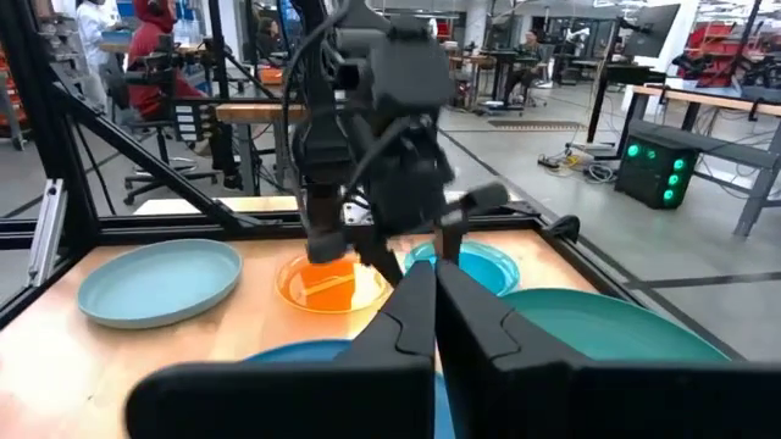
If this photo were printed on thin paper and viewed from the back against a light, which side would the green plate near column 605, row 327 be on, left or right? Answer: left
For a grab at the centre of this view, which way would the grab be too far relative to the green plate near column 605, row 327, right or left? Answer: left
